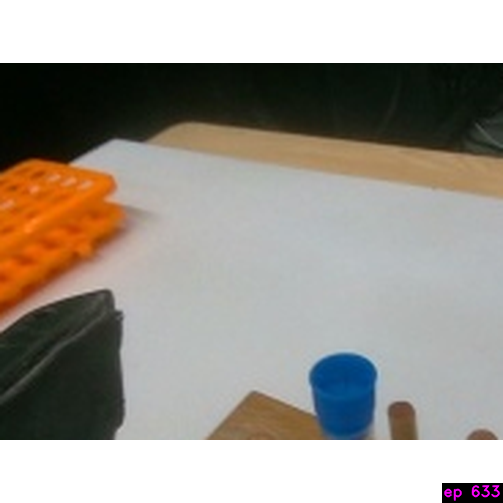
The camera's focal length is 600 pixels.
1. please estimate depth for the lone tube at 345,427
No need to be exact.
The range from the camera to the lone tube at 345,427 is 138 millimeters.
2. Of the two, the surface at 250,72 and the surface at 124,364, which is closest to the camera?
When the surface at 250,72 and the surface at 124,364 are compared by distance to the camera, the closer is the surface at 124,364.
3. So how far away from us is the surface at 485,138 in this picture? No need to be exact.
The picture puts the surface at 485,138 at a depth of 1811 millimeters.
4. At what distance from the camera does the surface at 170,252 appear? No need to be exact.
In camera coordinates, the surface at 170,252 has a depth of 460 millimeters.
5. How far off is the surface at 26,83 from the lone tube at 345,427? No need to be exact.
Between the lone tube at 345,427 and the surface at 26,83, the distance is 1292 millimeters.
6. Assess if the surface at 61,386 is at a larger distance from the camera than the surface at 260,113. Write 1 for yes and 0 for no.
0
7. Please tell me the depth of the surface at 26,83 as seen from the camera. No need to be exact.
The surface at 26,83 sits 1282 millimeters from the camera.
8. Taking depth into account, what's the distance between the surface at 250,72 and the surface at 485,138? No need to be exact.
Between the surface at 250,72 and the surface at 485,138, the distance is 754 millimeters.
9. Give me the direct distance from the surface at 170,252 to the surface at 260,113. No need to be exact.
A straight line from the surface at 170,252 to the surface at 260,113 would be 1368 millimeters long.
